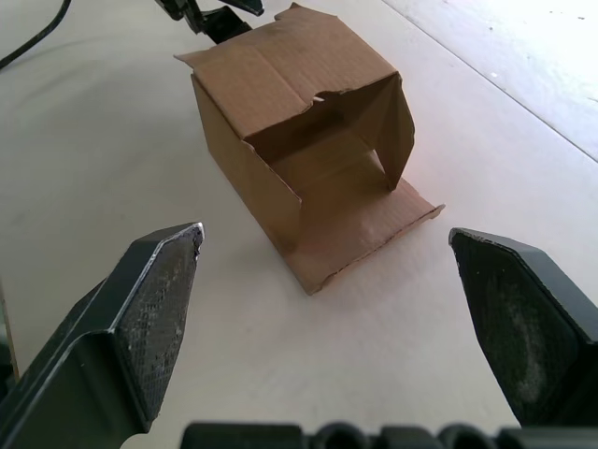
depth at the spot at [377, 295] = 8.5 inches.
distance from camera to the spot at [380, 395] = 7.3 inches.
the spot at [82, 77] depth from viewpoint = 12.0 inches.
more distant: the spot at [398, 155] or the spot at [278, 409] = The spot at [398, 155].
